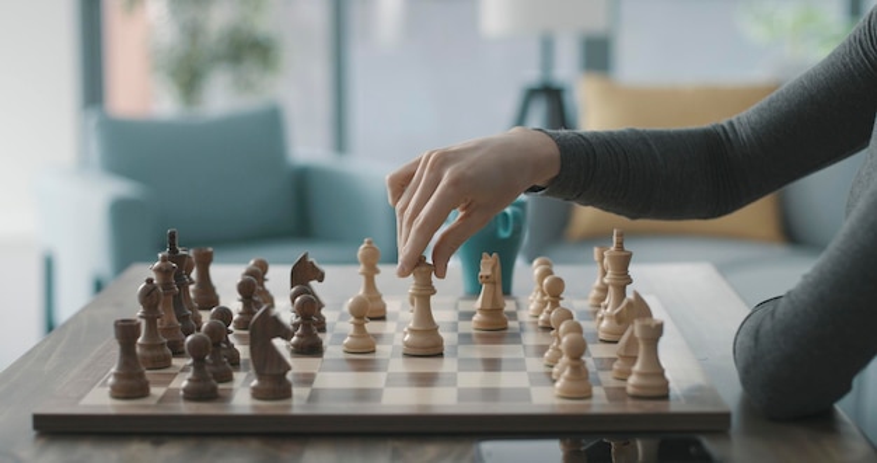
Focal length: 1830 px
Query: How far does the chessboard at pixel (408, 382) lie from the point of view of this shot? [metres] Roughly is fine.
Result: 1.46
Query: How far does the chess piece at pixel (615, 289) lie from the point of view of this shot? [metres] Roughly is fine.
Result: 1.66
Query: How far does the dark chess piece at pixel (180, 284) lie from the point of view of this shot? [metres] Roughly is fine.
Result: 1.65
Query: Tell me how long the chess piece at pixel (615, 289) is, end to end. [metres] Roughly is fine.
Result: 0.10
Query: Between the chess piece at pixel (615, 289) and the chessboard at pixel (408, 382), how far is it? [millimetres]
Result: 276
